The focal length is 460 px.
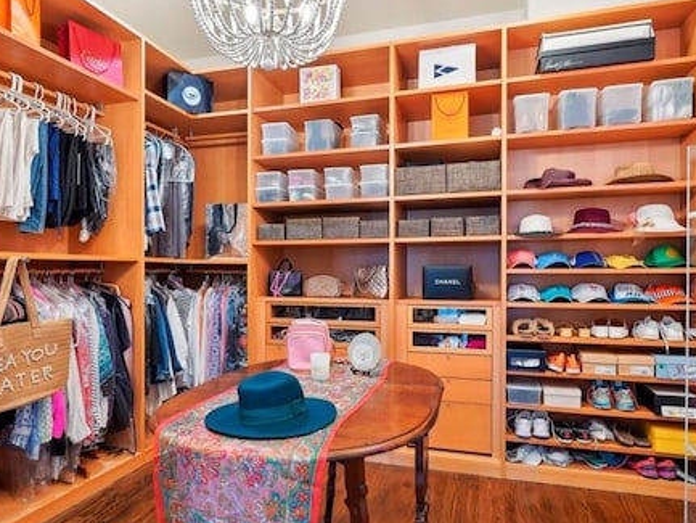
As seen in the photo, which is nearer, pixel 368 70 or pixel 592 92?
pixel 592 92

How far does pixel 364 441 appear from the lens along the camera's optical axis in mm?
1021

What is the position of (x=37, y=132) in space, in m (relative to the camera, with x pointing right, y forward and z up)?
(-1.40, 2.06, 0.58)

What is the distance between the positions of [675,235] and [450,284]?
3.62 feet

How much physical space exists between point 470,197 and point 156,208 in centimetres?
178

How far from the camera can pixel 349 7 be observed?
2.99 meters

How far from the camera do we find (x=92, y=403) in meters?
2.16

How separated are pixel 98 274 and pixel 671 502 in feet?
10.5

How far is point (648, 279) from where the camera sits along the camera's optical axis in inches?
104

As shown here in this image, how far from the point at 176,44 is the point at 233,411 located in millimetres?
3089

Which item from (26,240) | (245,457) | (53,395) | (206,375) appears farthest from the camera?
(206,375)

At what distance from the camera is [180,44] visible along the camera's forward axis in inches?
133

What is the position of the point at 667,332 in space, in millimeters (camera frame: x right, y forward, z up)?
(1563, 2355, -354)

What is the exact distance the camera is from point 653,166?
2613mm

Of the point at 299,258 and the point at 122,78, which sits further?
the point at 299,258

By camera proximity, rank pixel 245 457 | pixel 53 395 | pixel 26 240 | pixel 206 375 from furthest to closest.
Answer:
pixel 206 375 > pixel 26 240 > pixel 53 395 > pixel 245 457

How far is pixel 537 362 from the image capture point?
2.50 metres

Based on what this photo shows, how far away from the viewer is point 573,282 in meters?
2.72

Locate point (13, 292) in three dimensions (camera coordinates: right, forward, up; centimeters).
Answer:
(-145, 192, -13)

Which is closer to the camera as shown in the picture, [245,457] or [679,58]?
[245,457]

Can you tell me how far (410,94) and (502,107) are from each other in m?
0.51

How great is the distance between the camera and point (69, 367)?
2.00m

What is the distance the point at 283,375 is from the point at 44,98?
2087 millimetres
